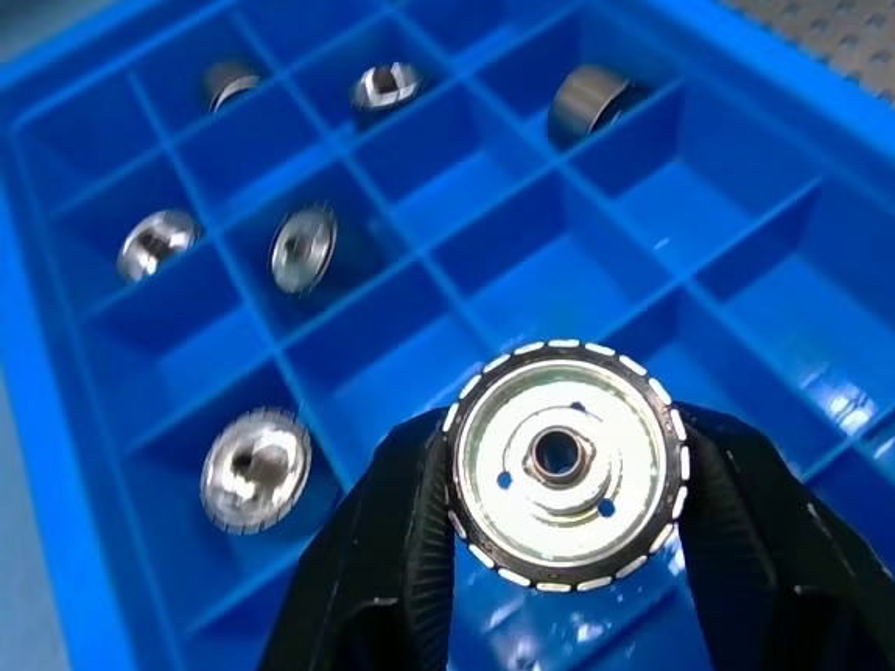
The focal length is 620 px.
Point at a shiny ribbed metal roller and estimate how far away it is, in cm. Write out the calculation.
Position in the image: (565, 438)
Opposite edges: (559, 341), (577, 588)
Apparent size = sqrt((577 - 559)^2 + (588 - 341)^2) = 248 px
Physical size: about 3.8 cm
Depth = focal length * physical size / apparent size = 620 * 3.8 / 248 = 9.5 cm
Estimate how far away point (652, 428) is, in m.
0.09
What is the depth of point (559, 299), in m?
0.20
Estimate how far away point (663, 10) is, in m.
0.18
